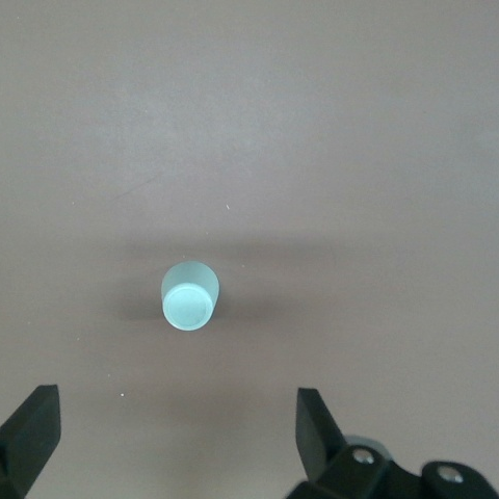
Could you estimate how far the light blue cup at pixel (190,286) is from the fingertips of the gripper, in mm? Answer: 283
